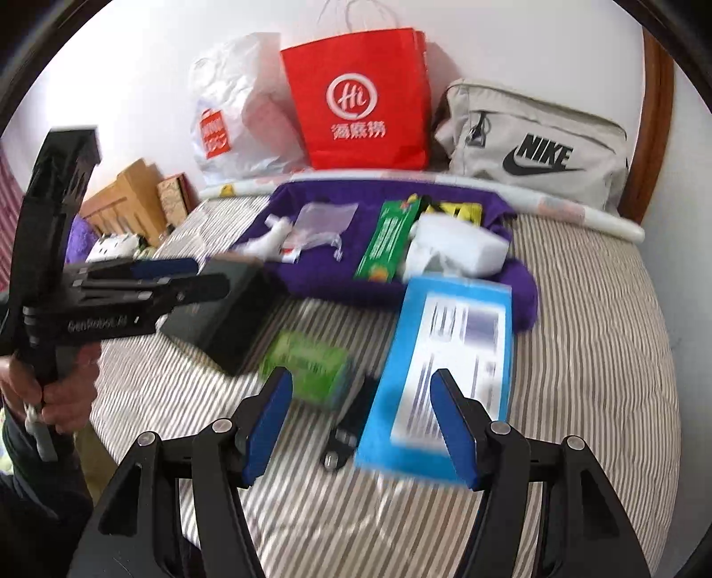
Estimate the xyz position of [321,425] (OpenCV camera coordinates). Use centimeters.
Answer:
(-3.4, 10.5, 21.5)

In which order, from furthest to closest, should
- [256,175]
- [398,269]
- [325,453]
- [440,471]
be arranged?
1. [256,175]
2. [398,269]
3. [325,453]
4. [440,471]

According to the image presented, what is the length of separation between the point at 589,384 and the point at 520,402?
0.086 m

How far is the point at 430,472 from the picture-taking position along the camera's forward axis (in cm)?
13.2

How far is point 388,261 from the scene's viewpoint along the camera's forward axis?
0.925 feet

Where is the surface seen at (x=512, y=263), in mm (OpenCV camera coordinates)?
(148, -38, 239)

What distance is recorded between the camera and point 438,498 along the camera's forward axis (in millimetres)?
164

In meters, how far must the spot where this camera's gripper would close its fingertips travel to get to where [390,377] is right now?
0.051

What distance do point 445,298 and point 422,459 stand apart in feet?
0.393

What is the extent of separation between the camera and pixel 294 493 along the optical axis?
179mm

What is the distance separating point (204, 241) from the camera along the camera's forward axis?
0.432 metres

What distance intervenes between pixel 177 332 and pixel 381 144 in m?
0.421

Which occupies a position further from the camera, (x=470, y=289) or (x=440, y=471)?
(x=470, y=289)

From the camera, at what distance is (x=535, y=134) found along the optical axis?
0.293 meters

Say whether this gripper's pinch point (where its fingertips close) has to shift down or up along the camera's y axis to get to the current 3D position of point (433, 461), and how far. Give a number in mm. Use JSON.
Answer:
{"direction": "down", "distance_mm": 55}

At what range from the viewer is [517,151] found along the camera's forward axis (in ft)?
1.046

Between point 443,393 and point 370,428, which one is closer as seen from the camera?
point 443,393

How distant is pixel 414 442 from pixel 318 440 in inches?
3.87

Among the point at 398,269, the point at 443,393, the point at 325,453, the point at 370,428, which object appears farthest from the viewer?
the point at 398,269

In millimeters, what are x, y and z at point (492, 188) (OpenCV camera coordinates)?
(192, -168, 346)

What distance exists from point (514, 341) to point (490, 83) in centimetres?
38.8

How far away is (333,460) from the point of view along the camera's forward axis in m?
0.195

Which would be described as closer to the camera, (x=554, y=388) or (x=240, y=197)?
(x=554, y=388)

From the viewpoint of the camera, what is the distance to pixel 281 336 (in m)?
0.249

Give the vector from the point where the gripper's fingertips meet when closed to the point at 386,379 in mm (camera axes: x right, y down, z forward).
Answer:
(15, 14, 45)

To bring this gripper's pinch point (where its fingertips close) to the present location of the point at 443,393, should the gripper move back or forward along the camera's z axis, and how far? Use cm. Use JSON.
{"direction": "back", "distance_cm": 2.8}

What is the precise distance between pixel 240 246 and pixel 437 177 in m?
0.300
